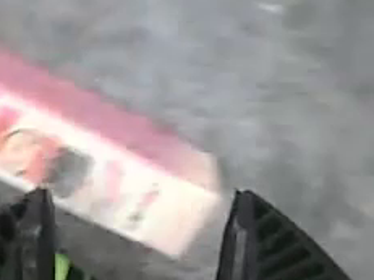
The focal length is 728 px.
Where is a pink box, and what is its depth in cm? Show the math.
Location: (52, 140)
Endpoints: (32, 186), (78, 88)
Span in pixels = √((78 − 32)² + (186 − 88)²) = 108 px
Physical span ≈ 2.0 cm
Distance from the camera = focal length × physical span ÷ span in pixels = 728 × 2.0 ÷ 108 = 13.5 cm
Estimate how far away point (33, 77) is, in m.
0.131
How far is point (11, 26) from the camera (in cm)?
13.1
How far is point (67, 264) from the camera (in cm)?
15.2
